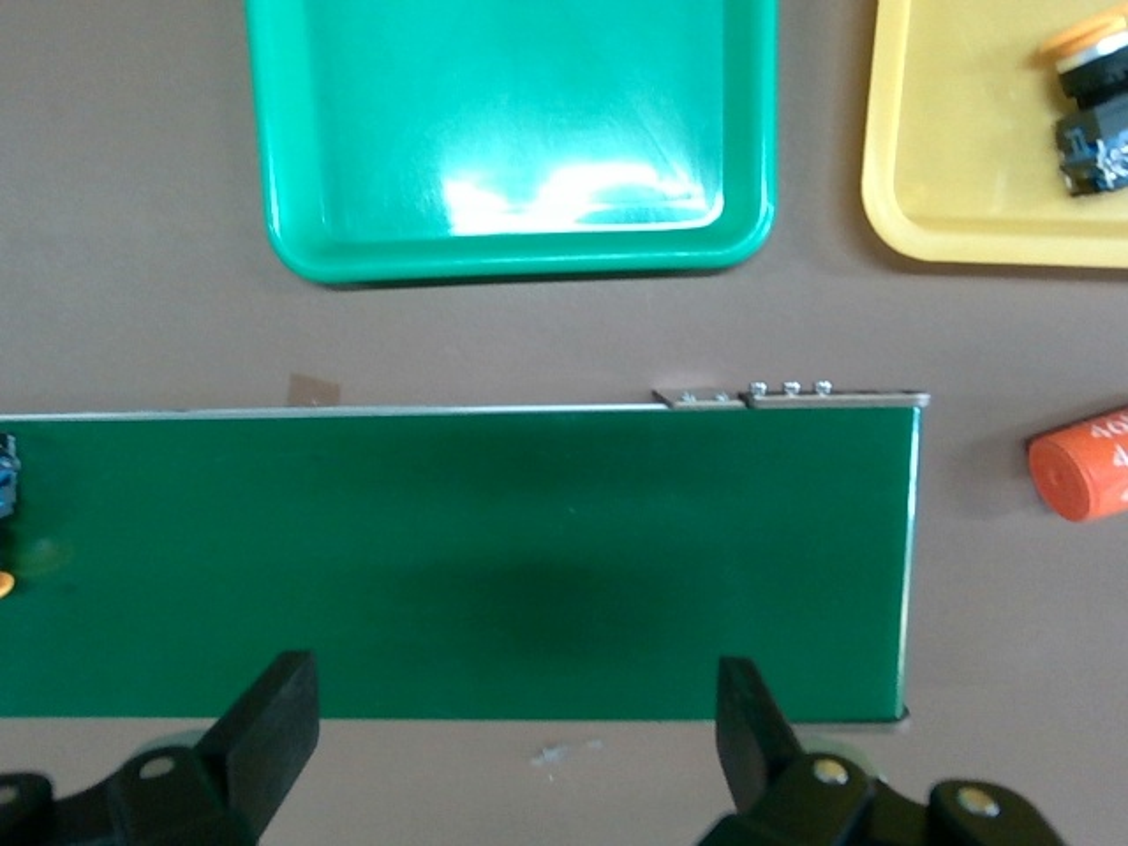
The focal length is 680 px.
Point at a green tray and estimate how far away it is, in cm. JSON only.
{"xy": [445, 136], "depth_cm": 35.3}
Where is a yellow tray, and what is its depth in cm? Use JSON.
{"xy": [961, 184], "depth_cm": 34.4}
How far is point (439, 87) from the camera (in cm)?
35.0
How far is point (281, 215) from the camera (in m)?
0.342
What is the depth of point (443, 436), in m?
0.307
